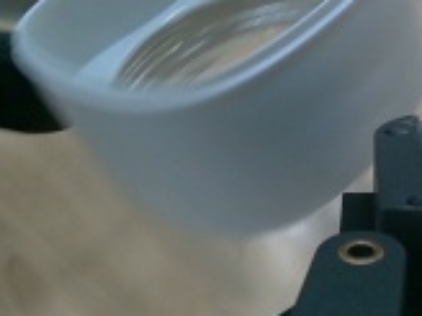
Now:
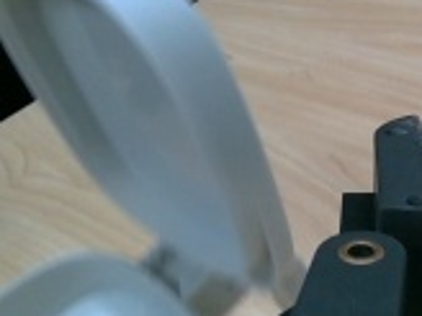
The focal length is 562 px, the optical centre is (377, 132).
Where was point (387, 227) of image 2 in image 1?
on the gripper
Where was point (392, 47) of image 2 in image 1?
out of view
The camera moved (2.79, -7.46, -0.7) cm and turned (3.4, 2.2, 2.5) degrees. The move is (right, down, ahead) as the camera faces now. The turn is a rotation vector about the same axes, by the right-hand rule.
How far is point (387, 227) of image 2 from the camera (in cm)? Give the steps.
In image 1: it moves with the camera, so can't triangulate
Depth by eye ≈ 8.0 cm
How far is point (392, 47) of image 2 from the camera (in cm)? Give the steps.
In image 1: out of view, so can't triangulate
Depth by eye ≈ 39.5 cm
